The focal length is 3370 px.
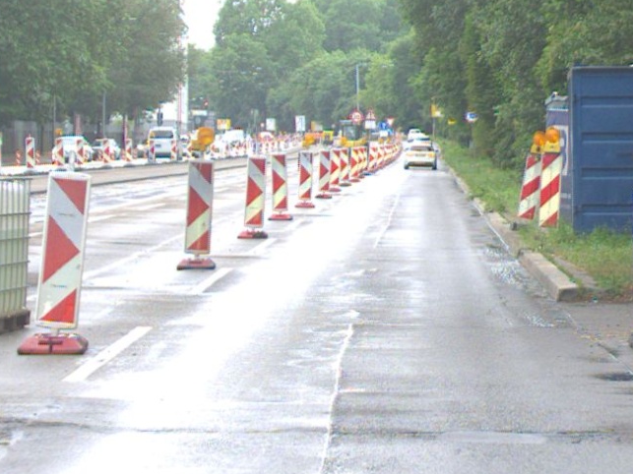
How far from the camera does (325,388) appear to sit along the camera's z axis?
19752mm

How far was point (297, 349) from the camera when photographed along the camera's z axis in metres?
23.7

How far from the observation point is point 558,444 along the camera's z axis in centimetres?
1668

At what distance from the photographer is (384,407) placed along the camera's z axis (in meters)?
18.7

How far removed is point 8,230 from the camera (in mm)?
25439

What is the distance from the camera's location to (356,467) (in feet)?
51.0

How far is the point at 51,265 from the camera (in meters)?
26.3
